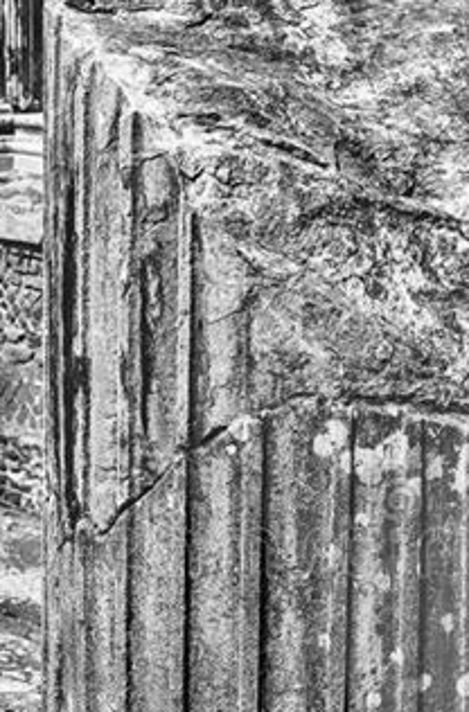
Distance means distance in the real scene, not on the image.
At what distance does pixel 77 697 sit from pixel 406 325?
69 centimetres

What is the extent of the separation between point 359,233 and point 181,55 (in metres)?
0.33

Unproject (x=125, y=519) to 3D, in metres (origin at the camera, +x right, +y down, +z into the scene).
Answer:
(-0.15, 0.22, 3.06)

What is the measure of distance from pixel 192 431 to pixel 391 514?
0.92ft

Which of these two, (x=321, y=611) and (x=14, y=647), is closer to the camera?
(x=321, y=611)

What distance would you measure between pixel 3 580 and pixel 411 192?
5.96 metres

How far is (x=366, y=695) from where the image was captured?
302 cm

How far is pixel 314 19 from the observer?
311 centimetres

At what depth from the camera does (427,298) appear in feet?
10.1

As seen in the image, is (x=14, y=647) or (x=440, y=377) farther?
(x=14, y=647)

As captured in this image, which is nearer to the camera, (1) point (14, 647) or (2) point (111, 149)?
(2) point (111, 149)

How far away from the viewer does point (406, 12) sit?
3150 mm

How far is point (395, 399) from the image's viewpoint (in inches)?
119

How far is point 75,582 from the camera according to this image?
3.16 meters

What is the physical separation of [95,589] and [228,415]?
0.32m

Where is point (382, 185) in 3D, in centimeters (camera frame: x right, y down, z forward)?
(19, -22, 306)

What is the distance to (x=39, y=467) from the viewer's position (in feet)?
32.8

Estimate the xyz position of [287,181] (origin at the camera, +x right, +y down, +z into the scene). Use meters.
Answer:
(0.07, -0.23, 3.00)

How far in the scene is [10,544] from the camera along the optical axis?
935cm

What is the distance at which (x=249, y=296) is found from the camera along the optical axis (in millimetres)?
2985

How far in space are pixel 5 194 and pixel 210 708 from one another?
786 centimetres
